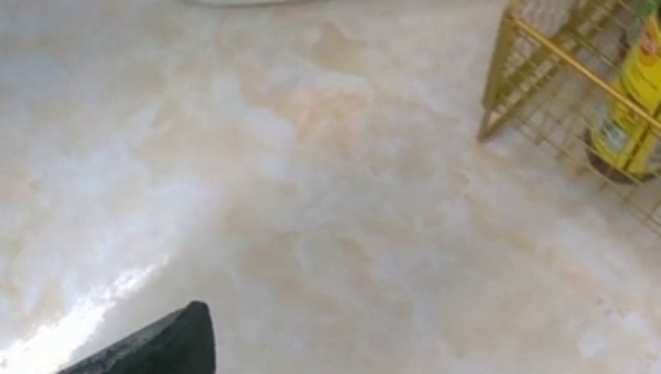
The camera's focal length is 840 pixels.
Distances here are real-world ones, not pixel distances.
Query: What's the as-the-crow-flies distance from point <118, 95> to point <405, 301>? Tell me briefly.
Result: Best guess: 0.194 meters.
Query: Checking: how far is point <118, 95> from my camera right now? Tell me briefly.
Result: Around 0.480 meters.
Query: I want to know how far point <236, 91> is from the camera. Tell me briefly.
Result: About 0.478 meters.
